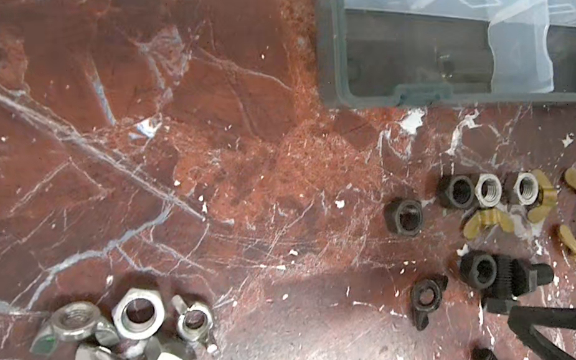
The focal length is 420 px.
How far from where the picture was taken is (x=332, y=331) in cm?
27.6

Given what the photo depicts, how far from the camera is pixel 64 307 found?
0.232m

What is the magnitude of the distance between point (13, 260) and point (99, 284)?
4.1 cm

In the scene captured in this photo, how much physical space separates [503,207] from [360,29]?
172 millimetres

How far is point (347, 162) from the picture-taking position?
27.8 cm

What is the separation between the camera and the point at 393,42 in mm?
285

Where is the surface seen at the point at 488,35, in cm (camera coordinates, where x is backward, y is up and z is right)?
(-30.5, 10.5, 15.7)

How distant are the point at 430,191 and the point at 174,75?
0.186 meters

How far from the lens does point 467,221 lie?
11.98 inches

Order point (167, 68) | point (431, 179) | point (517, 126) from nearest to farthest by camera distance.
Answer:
point (167, 68), point (431, 179), point (517, 126)

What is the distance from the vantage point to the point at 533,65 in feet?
0.870

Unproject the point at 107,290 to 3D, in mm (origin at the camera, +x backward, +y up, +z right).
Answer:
(-241, -54, -94)

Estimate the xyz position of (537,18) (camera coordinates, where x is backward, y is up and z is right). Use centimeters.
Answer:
(-25.9, 10.2, 16.9)

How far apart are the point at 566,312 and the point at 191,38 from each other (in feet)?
0.888

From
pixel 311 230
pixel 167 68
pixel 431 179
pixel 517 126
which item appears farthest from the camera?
pixel 517 126

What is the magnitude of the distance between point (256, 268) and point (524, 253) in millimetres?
217

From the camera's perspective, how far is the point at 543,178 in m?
0.316

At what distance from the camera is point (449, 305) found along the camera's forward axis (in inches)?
11.83

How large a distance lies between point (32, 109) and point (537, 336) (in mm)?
316

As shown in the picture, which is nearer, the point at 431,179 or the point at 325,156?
the point at 325,156

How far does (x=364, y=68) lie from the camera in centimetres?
27.8

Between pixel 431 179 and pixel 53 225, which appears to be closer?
pixel 53 225

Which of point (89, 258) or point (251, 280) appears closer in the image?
point (89, 258)
